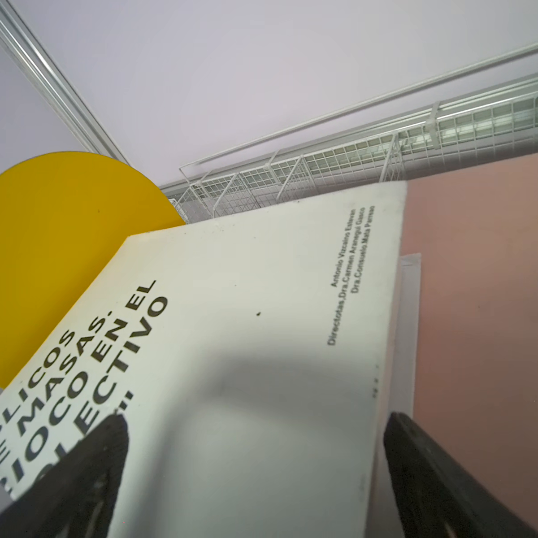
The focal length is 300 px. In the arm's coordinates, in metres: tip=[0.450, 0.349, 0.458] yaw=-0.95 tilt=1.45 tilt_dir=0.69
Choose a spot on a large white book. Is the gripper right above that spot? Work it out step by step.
Large white book: pixel (224, 337)
Going straight down, the gripper lands at: (253, 434)
Offset right in the image ≈ -0.011 m
Offset up in the image ≈ 0.038 m
Image right, in the arm's axes = (cos(yaw), sin(yaw)) = (cos(-0.95), sin(-0.95)) = (0.582, -0.813)
Image up, in the arm's axes = (-sin(yaw), cos(yaw)) = (0.813, 0.582)
Move = offset right · image right + offset up · image up = -0.011 · (0.582, -0.813) + 0.038 · (0.813, 0.582) = (0.024, 0.031) m
Goal = tip + move = (0.450, 0.349) + (0.024, 0.031) = (0.474, 0.380) m
Length of the move = √(0.024² + 0.031²) = 0.039 m
Lined up (within 0.02 m)? 0.039 ≥ 0.02, so no
